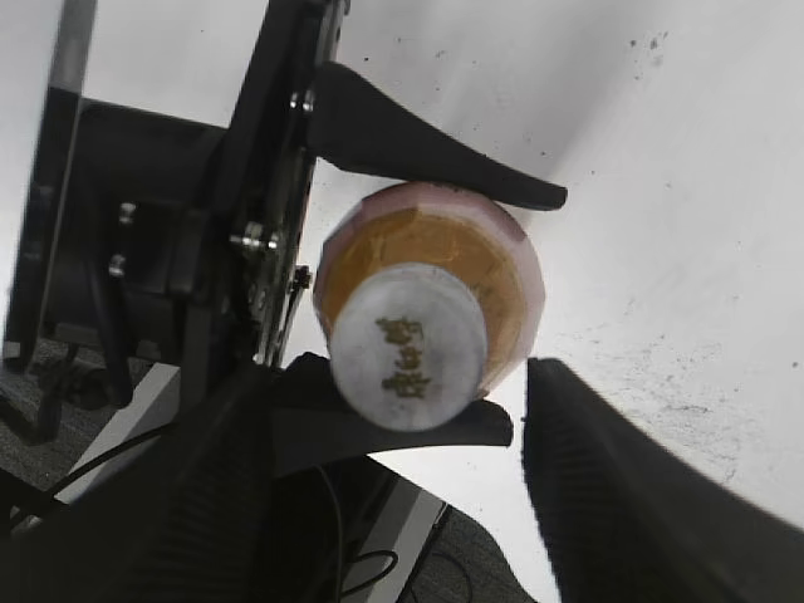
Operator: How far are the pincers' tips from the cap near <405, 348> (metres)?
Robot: 0.017 m.
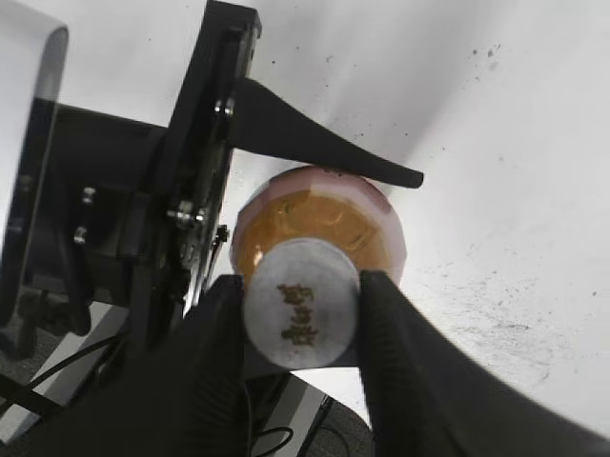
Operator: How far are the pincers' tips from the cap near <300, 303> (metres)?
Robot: 0.012 m.
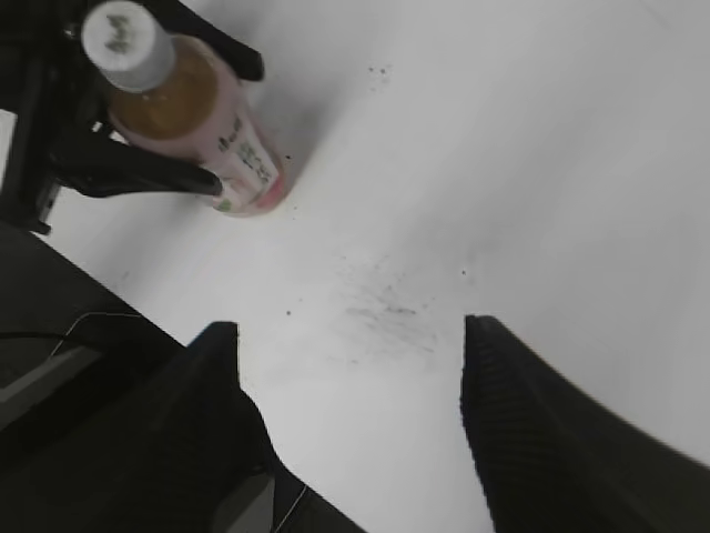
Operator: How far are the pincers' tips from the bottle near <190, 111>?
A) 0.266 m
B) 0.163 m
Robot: B
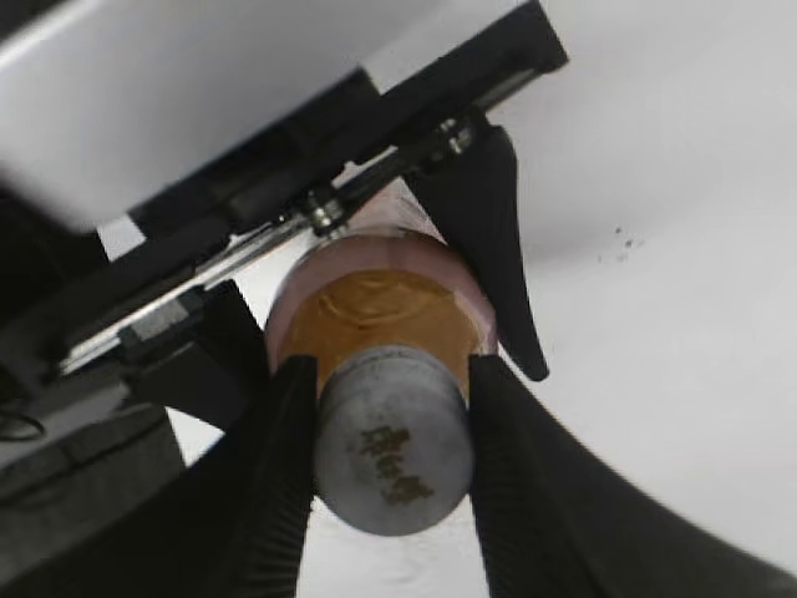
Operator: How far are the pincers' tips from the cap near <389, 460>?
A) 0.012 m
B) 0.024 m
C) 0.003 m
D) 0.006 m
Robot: B
